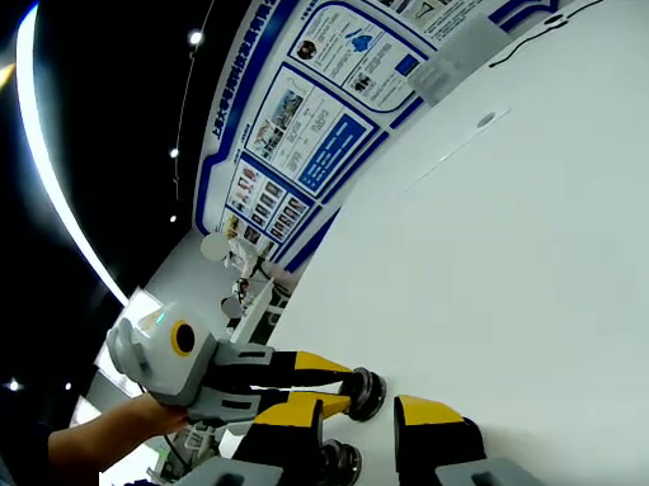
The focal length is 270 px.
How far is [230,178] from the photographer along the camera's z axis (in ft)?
10.600

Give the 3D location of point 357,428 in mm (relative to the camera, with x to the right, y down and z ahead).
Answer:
(22, 145, 174)

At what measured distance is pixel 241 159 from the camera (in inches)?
115.62

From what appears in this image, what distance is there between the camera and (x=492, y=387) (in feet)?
0.343

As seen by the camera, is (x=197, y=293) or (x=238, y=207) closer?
(x=238, y=207)

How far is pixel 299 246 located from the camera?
370.6 centimetres

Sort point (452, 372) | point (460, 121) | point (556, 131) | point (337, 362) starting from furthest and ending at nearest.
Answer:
point (460, 121) > point (337, 362) > point (556, 131) > point (452, 372)

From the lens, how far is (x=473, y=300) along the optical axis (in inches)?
6.38

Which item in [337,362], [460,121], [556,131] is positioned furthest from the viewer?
[460,121]

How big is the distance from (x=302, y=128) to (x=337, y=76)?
631 millimetres

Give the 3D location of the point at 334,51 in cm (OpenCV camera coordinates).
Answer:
(2.4, -153.8, 175.1)

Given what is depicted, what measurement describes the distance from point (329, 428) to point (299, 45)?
242.9 centimetres

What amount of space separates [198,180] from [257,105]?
5.342 ft

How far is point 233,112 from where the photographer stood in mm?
2504

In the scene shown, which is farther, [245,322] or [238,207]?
[238,207]

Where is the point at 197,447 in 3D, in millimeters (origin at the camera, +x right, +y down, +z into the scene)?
(-1484, 2123, 2049)

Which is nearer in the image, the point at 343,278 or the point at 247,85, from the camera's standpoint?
the point at 343,278

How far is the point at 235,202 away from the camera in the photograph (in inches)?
138.67

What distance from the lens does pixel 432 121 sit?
690 mm

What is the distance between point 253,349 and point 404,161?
579 mm

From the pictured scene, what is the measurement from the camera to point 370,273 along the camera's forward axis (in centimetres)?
37.0

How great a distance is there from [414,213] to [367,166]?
87.56 inches

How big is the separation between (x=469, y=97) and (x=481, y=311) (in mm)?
612
